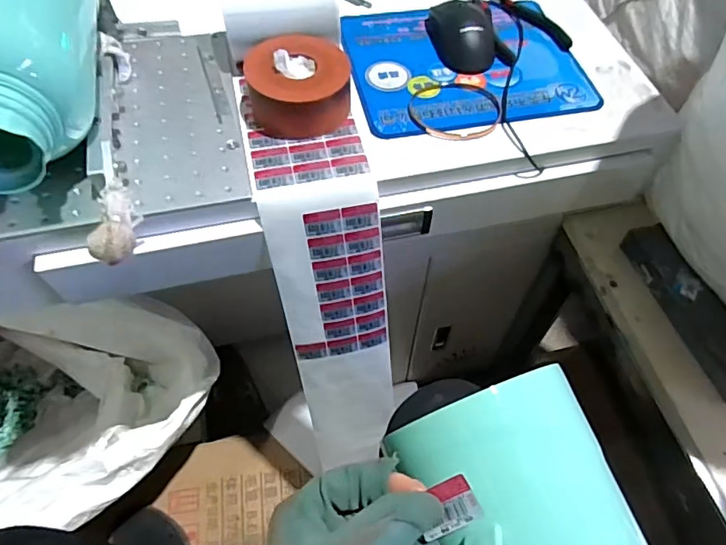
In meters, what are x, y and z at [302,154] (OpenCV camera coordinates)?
(-0.056, -0.111, 0.493)

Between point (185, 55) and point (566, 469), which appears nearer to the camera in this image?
point (566, 469)

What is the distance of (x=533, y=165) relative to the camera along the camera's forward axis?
0.503 metres

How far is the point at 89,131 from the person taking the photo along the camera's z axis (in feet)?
1.466

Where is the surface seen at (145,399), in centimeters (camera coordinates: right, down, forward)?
(-37.2, 22.1, 90.3)

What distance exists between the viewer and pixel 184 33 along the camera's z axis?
585 mm

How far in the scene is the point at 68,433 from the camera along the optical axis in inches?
35.24

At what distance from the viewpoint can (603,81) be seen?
1.864 feet

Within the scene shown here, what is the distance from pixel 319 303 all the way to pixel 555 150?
287 millimetres

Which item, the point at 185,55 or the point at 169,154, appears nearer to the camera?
the point at 169,154

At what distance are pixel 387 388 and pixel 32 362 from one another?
786 mm

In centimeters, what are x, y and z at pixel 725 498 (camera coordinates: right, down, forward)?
(32.9, 20.5, 43.6)

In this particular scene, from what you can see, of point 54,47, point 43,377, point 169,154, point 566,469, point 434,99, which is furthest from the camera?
point 43,377

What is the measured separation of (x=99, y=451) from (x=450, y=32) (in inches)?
26.53

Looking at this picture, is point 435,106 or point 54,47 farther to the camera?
point 435,106

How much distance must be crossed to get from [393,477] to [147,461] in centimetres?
51.8

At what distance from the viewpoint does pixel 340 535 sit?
0.259 metres

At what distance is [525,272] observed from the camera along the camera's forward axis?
698 mm

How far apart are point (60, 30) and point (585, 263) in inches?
21.84

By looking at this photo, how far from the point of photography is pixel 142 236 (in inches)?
17.59

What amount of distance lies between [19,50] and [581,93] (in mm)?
512

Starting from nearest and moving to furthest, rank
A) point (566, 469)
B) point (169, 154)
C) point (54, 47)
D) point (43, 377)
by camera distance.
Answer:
point (566, 469)
point (54, 47)
point (169, 154)
point (43, 377)

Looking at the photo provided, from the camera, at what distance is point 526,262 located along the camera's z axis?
682mm
